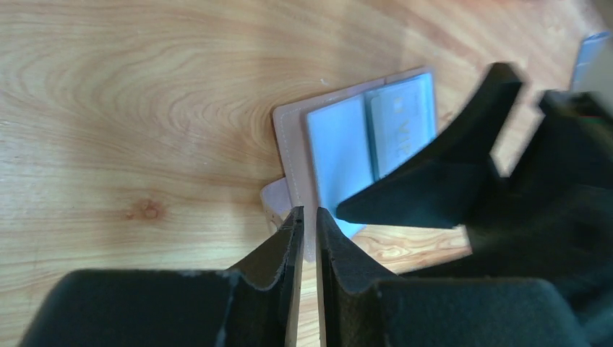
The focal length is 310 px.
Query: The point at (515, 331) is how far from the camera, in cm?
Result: 3.0
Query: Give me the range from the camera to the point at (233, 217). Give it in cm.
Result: 17.6
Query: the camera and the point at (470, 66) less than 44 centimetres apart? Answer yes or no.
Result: yes
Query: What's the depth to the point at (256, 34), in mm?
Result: 167
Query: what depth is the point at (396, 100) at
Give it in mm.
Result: 227
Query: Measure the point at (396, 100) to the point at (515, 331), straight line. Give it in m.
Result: 0.213
